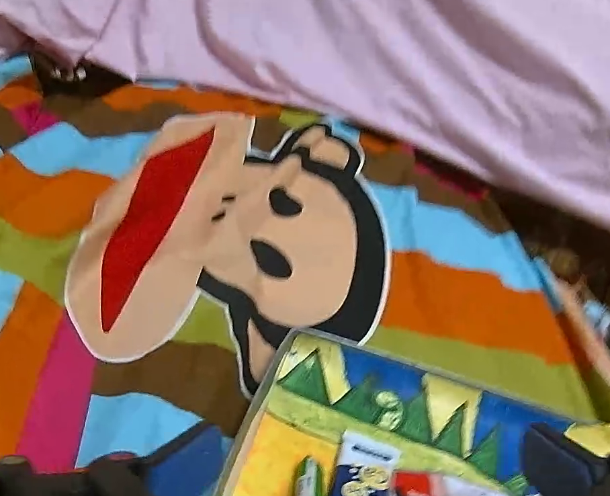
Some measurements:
Between the spot at pixel (79, 3) and the spot at pixel (244, 51), how far is it, in cm?
=> 26.1 centimeters.
Between the spot at pixel (543, 334) and the spot at pixel (25, 386), how far is it, in cm?
=> 47.9 centimeters.
Between the spot at pixel (78, 158) and the spot at pixel (230, 201), how far is it, in cm?
=> 16.7 centimeters.
Can you tell me which is farther away, the spot at pixel (543, 334) or the spot at pixel (244, 51)?
=> The spot at pixel (244, 51).
Compute the depth of the spot at pixel (78, 158) in camera coordinates. (Unit: cm)
=> 46.4 centimeters.
